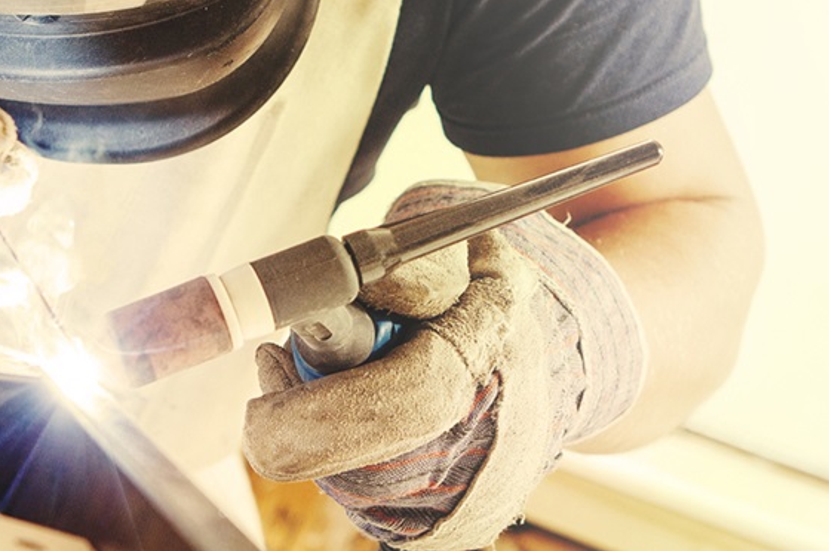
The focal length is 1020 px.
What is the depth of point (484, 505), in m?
0.426
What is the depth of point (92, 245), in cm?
68.4
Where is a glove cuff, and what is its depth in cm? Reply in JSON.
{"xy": [590, 320], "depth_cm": 47.3}
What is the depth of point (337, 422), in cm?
38.2
